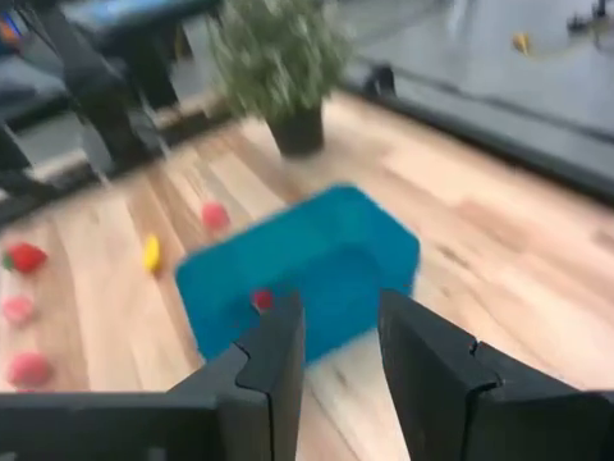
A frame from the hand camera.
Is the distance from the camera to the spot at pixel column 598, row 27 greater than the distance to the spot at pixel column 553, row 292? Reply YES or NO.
YES
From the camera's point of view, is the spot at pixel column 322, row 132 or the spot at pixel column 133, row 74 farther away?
The spot at pixel column 133, row 74
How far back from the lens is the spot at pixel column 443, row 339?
Approximately 0.075 meters
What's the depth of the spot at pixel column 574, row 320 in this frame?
Approximately 0.322 meters
